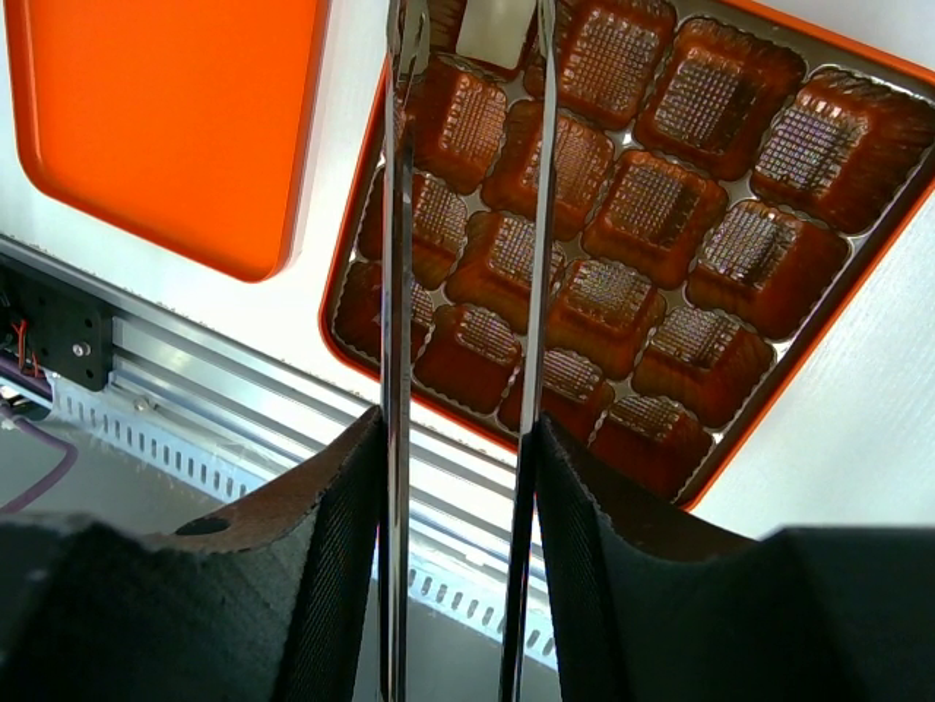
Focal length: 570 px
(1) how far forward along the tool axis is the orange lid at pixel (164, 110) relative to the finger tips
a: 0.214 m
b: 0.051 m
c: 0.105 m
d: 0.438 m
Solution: a
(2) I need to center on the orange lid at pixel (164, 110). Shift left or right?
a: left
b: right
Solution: a
